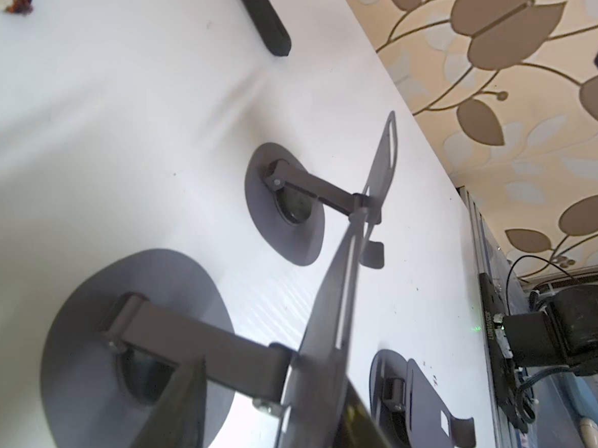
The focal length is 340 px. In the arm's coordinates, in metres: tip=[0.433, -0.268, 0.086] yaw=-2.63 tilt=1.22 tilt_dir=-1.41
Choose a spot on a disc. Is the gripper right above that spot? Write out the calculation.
Disc: at (95, 415)
Spot straight below the gripper: (149, 393)
Error right in the picture: about -0.018 m
Error up in the picture: about -0.007 m
Picture right, in the arm's axes = (cos(yaw), sin(yaw)) = (cos(-2.63), sin(-2.63)) = (-0.872, -0.490)
Picture up, in the arm's axes = (-sin(yaw), cos(yaw)) = (0.490, -0.872)
Move = error right * picture right + error up * picture up = -0.018 * (-0.872, -0.490) + (-0.007) * (0.490, -0.872) = (0.012, 0.015) m
Goal = tip + move = (0.433, -0.268) + (0.012, 0.015) = (0.445, -0.253) m
Length of the move = sqrt(0.012^2 + 0.015^2) = 0.019 m
Lined up (within 0.02 m)? 0.019 < 0.02, so yes
